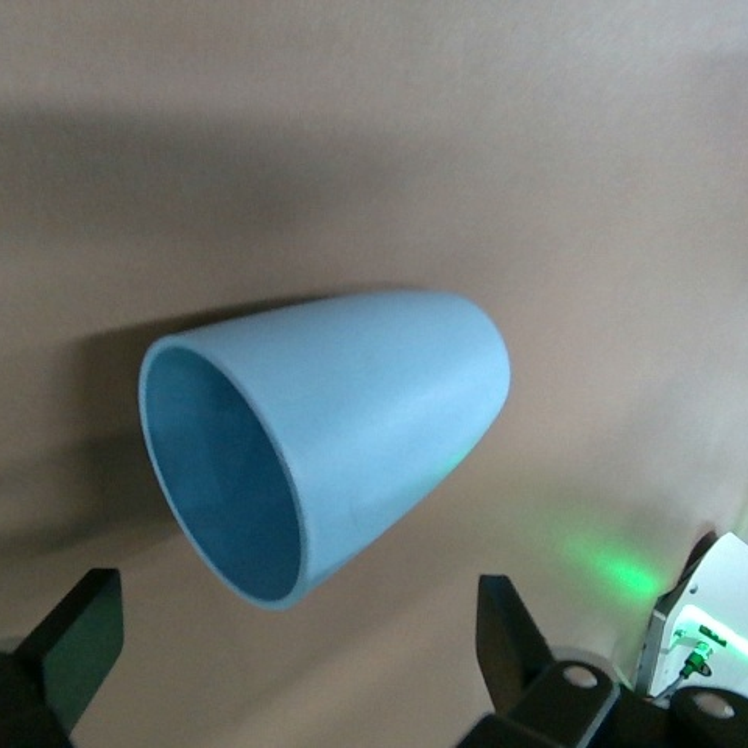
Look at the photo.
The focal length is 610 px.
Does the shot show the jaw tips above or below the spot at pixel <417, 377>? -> The jaw tips appear below the spot at pixel <417, 377> in the shot.
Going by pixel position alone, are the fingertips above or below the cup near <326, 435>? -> The fingertips appear below the cup near <326, 435> in the shot.
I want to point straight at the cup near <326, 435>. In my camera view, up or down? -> Looks like up.
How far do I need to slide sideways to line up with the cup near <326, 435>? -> Close to 0.3 in to the right.
